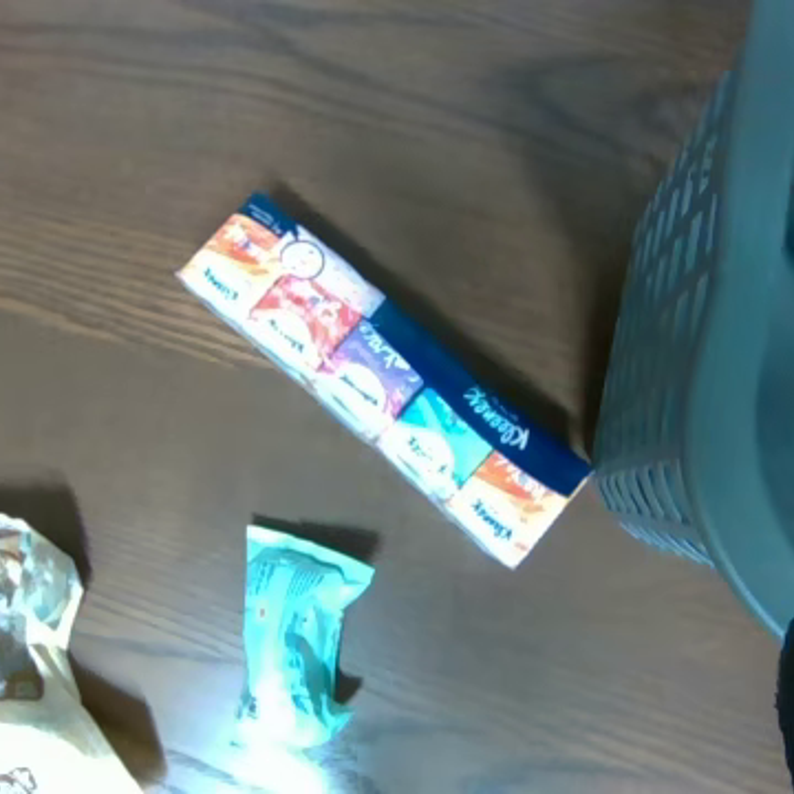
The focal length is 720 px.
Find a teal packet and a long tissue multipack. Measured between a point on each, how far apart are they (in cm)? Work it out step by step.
Teal packet: at (298, 640), depth: about 41.8 cm
Long tissue multipack: at (378, 376), depth: about 42.1 cm
Offset across the image: about 16.2 cm
Depth offset = 42.1 - 41.8 = 0.3 cm
Distance = sqrt(offset across the image^2 + depth offset^2) = sqrt(16.2^2 + 0.3^2) = 16.2 cm
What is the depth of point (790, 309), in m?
0.432
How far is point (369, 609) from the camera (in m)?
0.455
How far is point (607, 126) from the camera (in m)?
0.506
